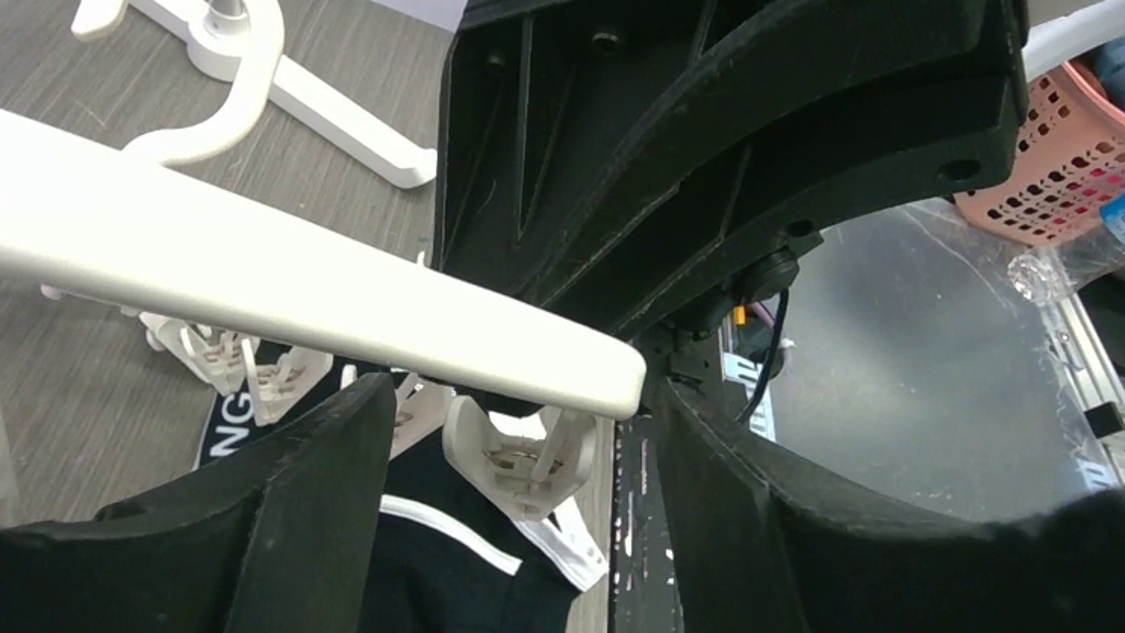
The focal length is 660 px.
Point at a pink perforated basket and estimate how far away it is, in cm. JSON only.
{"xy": [1089, 152], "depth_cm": 64.2}
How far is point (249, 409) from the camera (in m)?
0.359
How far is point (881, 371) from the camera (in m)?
0.567
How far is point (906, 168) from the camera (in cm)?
12.5
